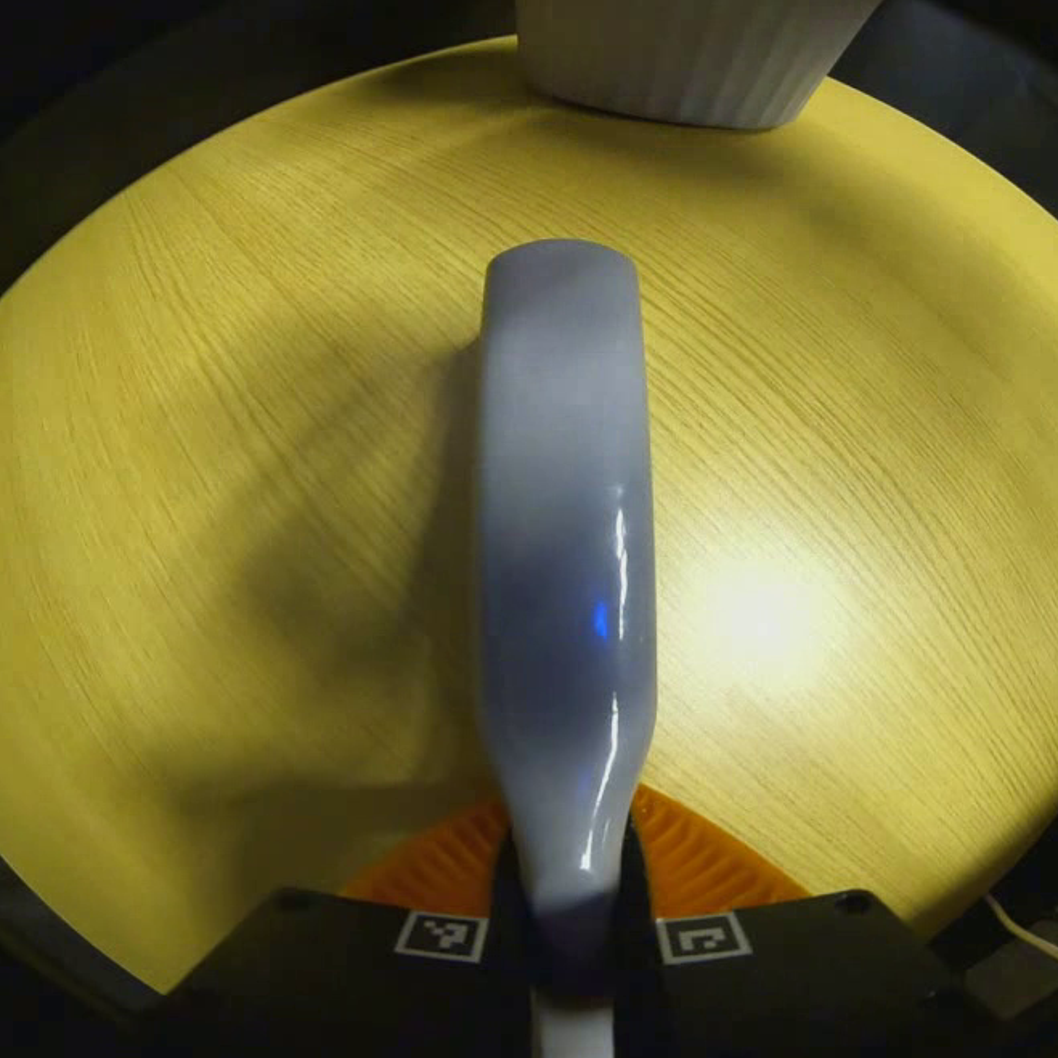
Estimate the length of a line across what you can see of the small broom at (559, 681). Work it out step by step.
Real size ≈ 3.6 cm
Endpoints: (476, 681), (655, 681)
Apparent size = 655 − 476 = 179 px
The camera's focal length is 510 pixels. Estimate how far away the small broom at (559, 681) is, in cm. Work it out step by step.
Depth = focal length × real size / apparent size = 510 × 3.6 / 179 = 10.3 cm
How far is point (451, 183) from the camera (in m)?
0.15
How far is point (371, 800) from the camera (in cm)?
14.7
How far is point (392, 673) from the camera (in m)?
0.15
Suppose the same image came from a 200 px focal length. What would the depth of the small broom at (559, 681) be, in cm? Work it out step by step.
Depth = focal length × real size / apparent size = 200 × 3.6 / 179 = 4.0 cm
